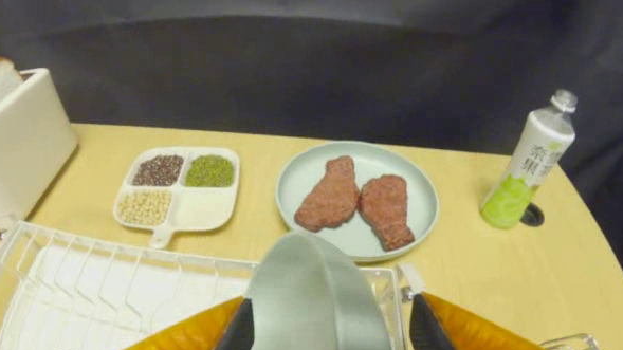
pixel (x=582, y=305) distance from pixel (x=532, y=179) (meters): 0.210
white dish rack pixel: (x=71, y=288)
